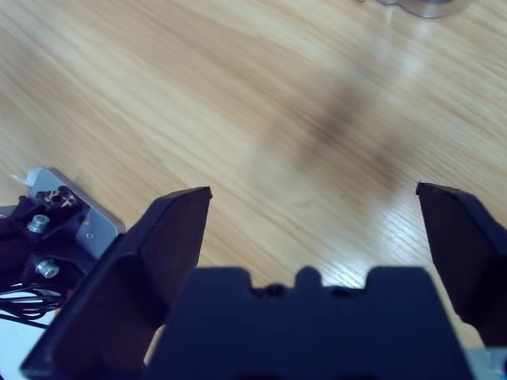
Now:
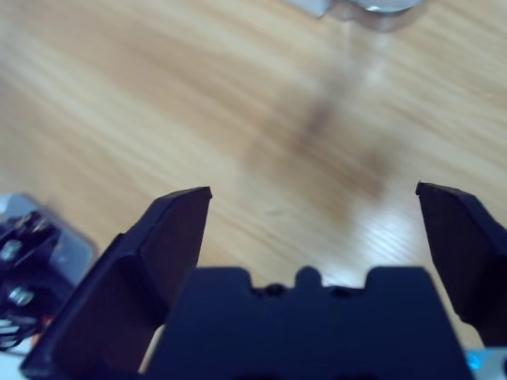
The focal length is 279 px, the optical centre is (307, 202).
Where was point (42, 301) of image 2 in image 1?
[67, 276]
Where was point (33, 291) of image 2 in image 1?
[58, 266]
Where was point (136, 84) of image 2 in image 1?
[168, 65]
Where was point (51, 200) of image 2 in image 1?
[79, 177]
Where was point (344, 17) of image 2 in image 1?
[387, 2]
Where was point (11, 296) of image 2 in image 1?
[38, 269]
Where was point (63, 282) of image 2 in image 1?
[89, 258]
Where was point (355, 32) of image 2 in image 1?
[398, 18]
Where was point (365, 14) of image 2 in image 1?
[411, 0]
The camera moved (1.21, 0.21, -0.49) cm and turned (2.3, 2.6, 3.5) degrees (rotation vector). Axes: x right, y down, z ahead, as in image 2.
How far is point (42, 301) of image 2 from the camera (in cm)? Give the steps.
Match in image 1: (67, 276)
Lens distortion: too large to triangulate
Estimated depth ≈ 25.0 cm
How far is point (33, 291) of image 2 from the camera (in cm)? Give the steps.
Match in image 1: (58, 266)
Lens distortion: too large to triangulate
Estimated depth ≈ 24.4 cm
